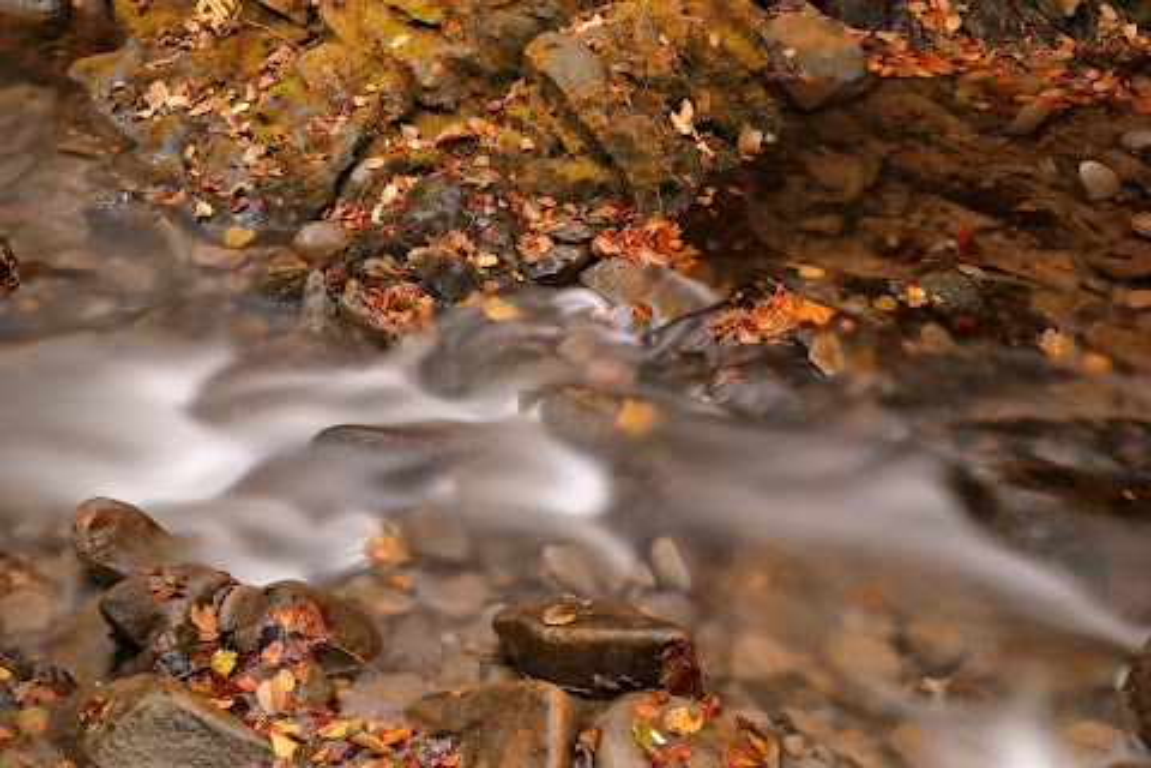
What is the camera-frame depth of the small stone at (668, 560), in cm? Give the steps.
Edge pixels: (659, 537), (682, 591)
True span across the view ≈ 31.3 cm
Span in pixels = √((682 - 659)² + (591 - 537)²) = 59 px
Focal length ≈ 1000 px
Distance = focal length × true span / span in pixels = 1000 × 31.3 / 59 = 530.5 cm
